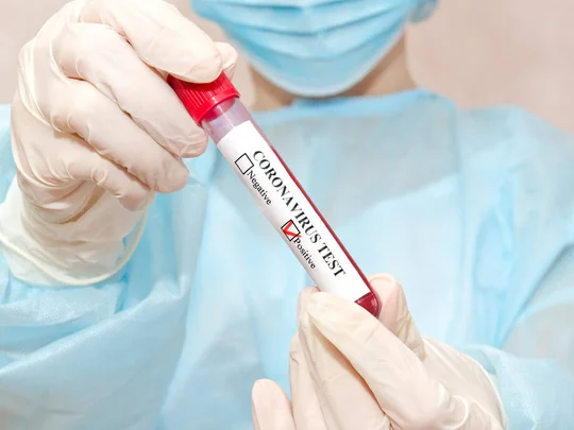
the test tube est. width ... 1.5 centimetres
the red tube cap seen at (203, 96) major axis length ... 2.0 centimetres
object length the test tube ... 10.0 centimetres
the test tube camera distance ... 36.9 centimetres
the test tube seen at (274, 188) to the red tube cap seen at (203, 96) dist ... 4.1 centimetres
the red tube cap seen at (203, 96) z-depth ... 38.2 centimetres
